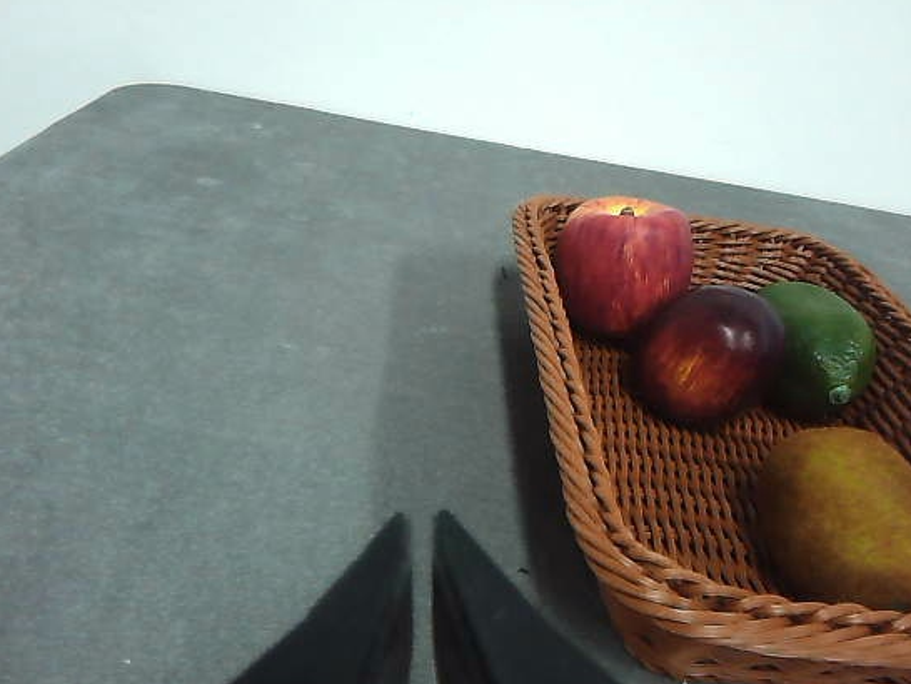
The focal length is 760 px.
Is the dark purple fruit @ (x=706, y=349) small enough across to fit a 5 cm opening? no
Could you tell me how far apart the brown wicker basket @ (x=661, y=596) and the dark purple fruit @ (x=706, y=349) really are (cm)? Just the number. 15.2
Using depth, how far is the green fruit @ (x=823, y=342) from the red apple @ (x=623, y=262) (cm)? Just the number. 9.5
